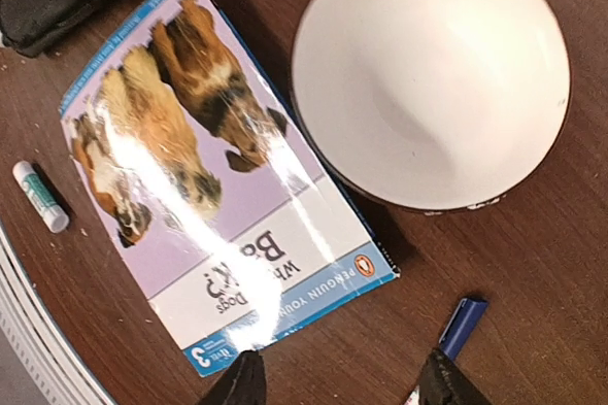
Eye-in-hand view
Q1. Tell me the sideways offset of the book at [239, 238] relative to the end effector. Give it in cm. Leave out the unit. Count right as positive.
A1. -5.5

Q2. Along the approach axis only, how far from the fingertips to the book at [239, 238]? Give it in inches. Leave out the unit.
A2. 3.8

